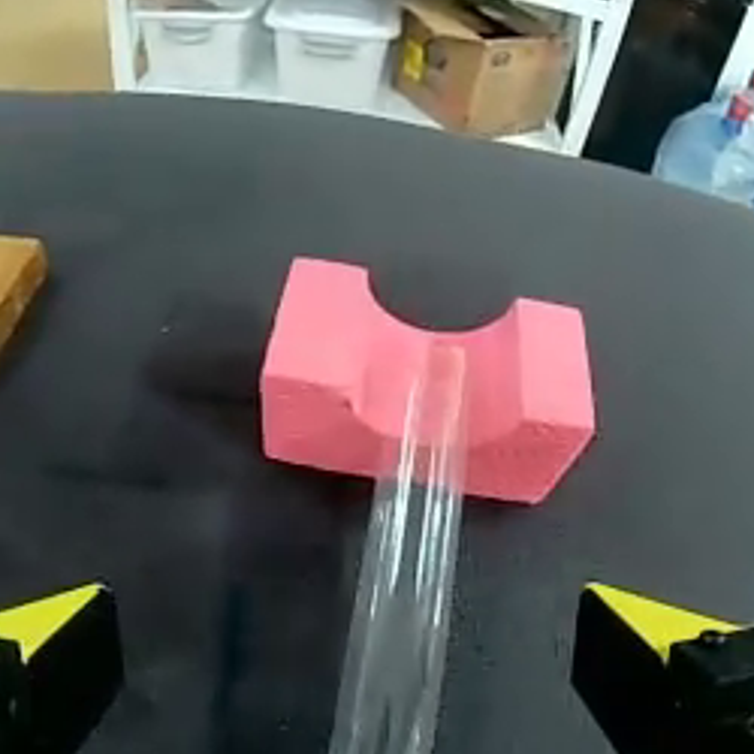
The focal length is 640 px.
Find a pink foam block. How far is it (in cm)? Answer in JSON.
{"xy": [321, 384], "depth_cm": 14.6}
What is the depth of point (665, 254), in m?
0.266
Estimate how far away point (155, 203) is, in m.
0.238
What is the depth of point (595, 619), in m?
0.099
